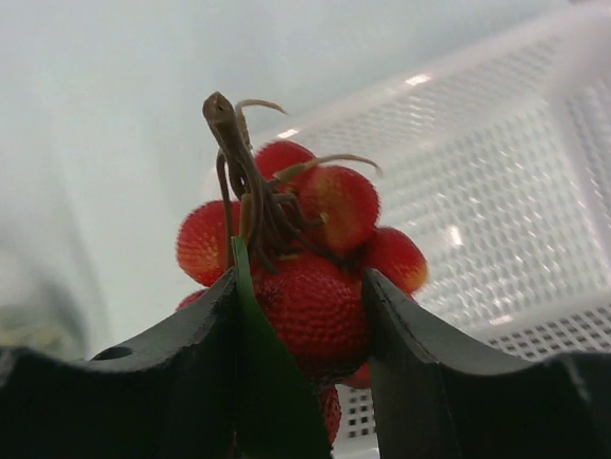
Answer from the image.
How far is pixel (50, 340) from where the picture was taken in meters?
0.459m
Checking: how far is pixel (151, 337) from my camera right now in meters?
0.085m
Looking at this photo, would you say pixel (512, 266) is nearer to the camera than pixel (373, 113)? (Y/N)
N
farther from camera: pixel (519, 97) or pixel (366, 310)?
pixel (519, 97)
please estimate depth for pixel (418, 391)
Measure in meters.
0.073m
